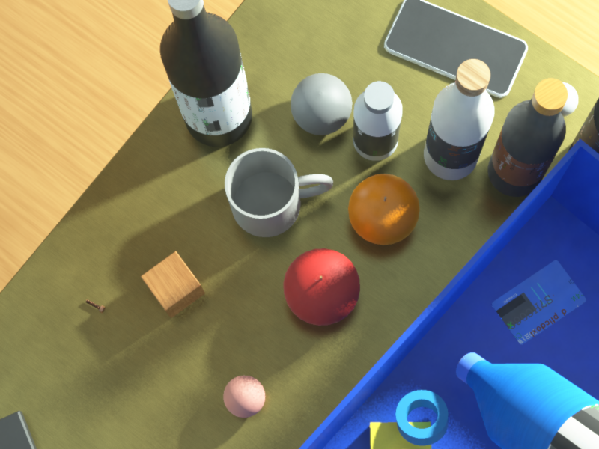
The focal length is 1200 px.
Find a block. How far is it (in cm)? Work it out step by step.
Location: (173, 284)
Edge pixels: (158, 263), (188, 305)
Size in the image = √((188 − 158)² + (305 − 263)²) = 52 px
True size ≈ 5.6 cm
Distance = focal length × true size / size in the image = 1200 × 5.6 / 52 = 129.2 cm
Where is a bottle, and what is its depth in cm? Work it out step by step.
Location: (460, 123)
Edge pixels: (432, 110), (489, 128)
Size in the image = √((489 − 432)² + (128 − 110)²) = 60 px
True size ≈ 5.8 cm
Distance = focal length × true size / size in the image = 1200 × 5.8 / 60 = 116.0 cm
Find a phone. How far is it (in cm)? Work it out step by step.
Location: (454, 44)
Edge pixels: (393, 21), (518, 72)
Size in the image = √((518 − 393)² + (72 − 21)²) = 135 px
True size ≈ 14.9 cm
Distance = focal length × true size / size in the image = 1200 × 14.9 / 135 = 132.4 cm
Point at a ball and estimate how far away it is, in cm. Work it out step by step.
Location: (244, 396)
Edge pixels: (223, 396), (264, 396)
Size in the image = 264 − 223 = 41 px
True size ≈ 4.2 cm
Distance = focal length × true size / size in the image = 1200 × 4.2 / 41 = 122.9 cm
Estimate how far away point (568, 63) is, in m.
1.331
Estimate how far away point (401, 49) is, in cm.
133.3
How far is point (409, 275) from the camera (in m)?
1.275
